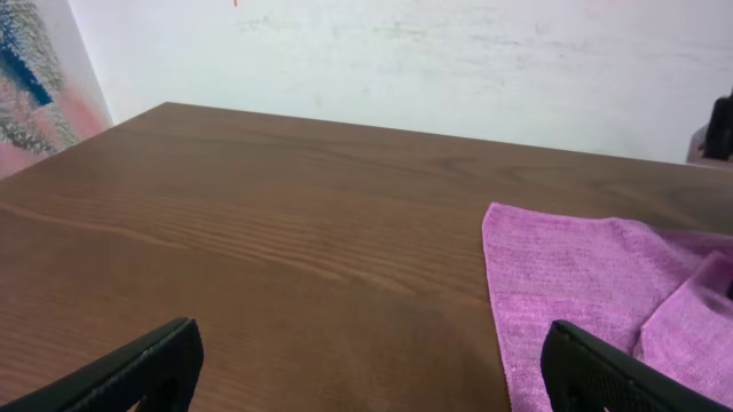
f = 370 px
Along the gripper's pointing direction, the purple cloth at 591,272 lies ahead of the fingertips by 22 centimetres.
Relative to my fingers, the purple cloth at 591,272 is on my right.
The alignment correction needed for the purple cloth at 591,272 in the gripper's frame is 21 centimetres right and 14 centimetres down.
